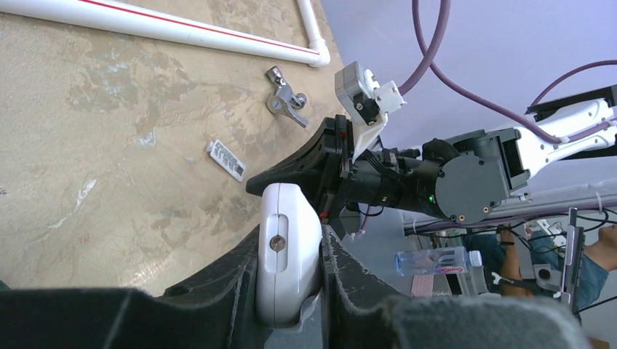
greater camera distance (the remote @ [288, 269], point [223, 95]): point [223, 95]
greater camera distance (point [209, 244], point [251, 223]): point [251, 223]
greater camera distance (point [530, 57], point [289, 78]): point [530, 57]
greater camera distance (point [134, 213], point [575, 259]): point [575, 259]
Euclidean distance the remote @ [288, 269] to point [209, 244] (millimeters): 240
